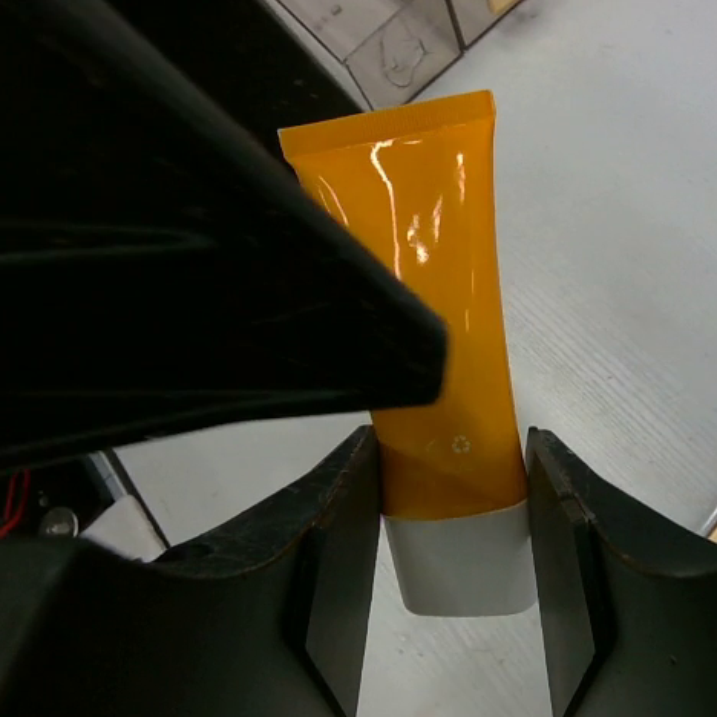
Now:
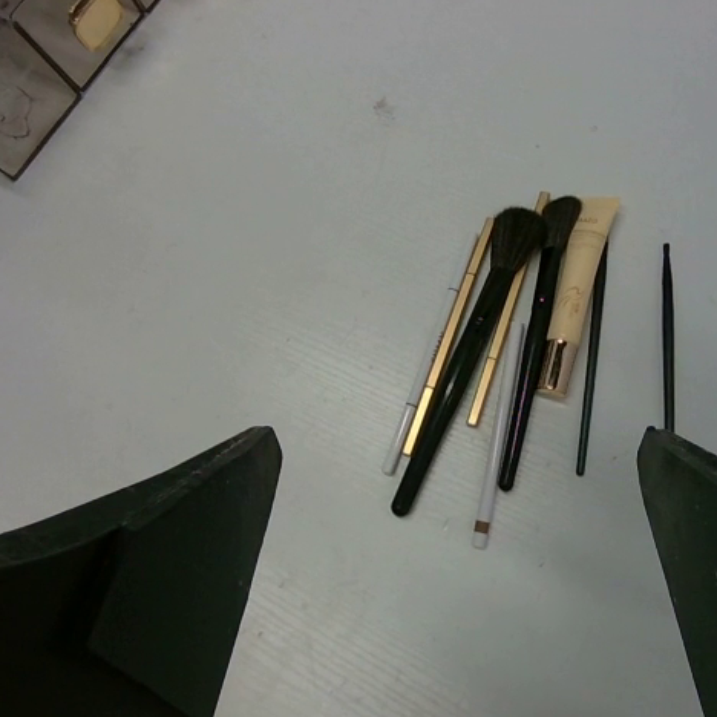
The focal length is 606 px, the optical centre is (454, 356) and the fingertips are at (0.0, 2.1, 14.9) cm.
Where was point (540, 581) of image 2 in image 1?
out of view
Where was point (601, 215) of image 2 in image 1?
out of view
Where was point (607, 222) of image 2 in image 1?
out of view
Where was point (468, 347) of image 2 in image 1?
out of view
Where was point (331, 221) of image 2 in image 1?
[690, 264]
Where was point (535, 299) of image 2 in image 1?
out of view
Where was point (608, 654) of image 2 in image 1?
out of view
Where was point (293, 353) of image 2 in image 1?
[610, 392]
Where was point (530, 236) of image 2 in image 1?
out of view
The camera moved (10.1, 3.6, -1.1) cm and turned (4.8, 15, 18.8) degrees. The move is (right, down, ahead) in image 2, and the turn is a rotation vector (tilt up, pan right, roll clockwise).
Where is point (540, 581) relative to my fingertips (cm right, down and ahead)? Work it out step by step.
In image 1: out of view, so can't triangulate
Depth ≈ 30.9 cm
Right of the camera = (x - centre x) · depth / focal length = (540 - 454) · 30.9 / 606 = 4.4 cm
Down from the camera = (y - centre y) · depth / focal length = (581 - 356) · 30.9 / 606 = 11.5 cm
From the fingertips = (right, down, depth) - fingertips = (4.4, 11.5, 30.9) - (0.0, 2.1, 14.9) = (4.4, 9.4, 16.0) cm
Between the fingers? no
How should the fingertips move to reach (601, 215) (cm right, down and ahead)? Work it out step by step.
In image 1: out of view, so can't triangulate
Depth ≈ 35.4 cm
Right of the camera = (x - centre x) · depth / focal length = (601 - 454) · 35.4 / 606 = 8.6 cm
Down from the camera = (y - centre y) · depth / focal length = (215 - 356) · 35.4 / 606 = -8.2 cm
From the fingertips = (right, down, depth) - fingertips = (8.6, -8.2, 35.4) - (0.0, 2.1, 14.9) = (8.6, -10.3, 20.5) cm
Between the fingers? no
